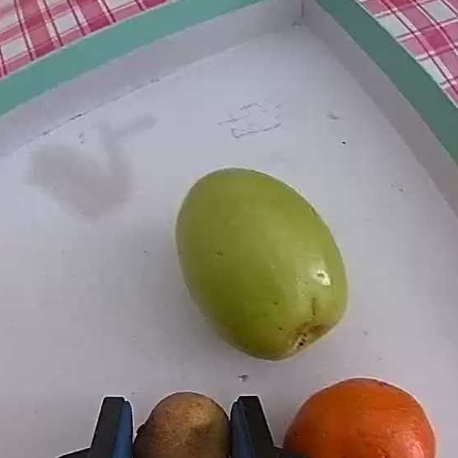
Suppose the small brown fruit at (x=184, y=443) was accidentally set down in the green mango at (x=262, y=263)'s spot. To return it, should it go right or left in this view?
left

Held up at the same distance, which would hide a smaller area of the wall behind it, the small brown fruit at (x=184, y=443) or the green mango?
the small brown fruit

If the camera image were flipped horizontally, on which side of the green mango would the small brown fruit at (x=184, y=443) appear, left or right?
right

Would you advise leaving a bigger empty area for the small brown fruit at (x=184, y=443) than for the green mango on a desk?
no

